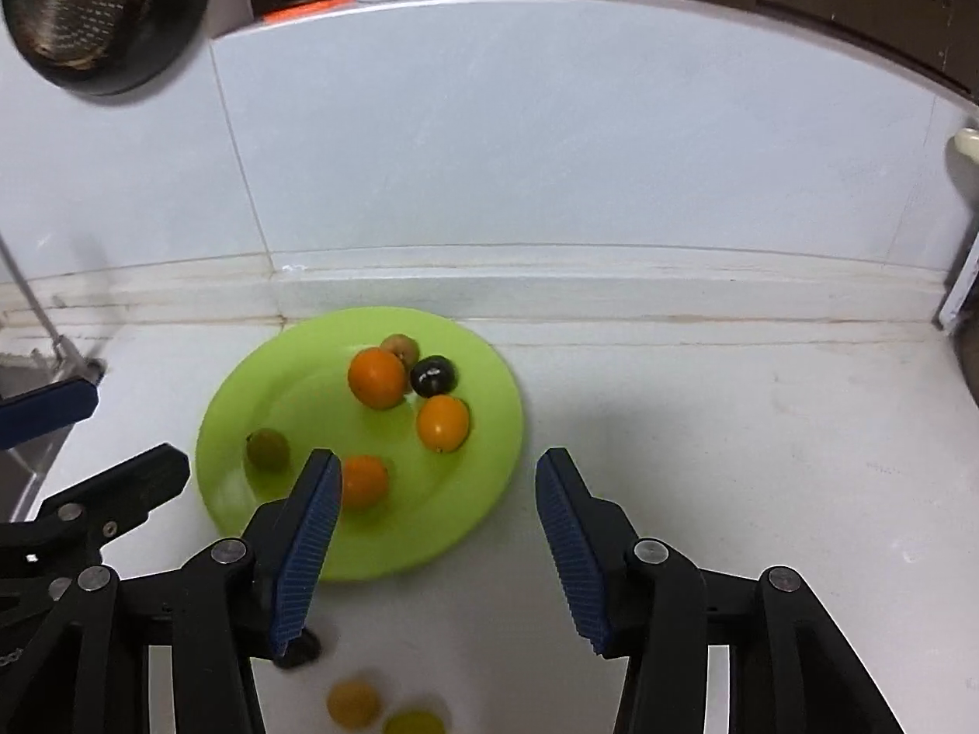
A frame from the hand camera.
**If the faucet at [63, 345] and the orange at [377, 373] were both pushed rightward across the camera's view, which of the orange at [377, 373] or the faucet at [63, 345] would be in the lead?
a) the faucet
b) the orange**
b

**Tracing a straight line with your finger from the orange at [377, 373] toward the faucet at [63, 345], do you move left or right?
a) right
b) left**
b

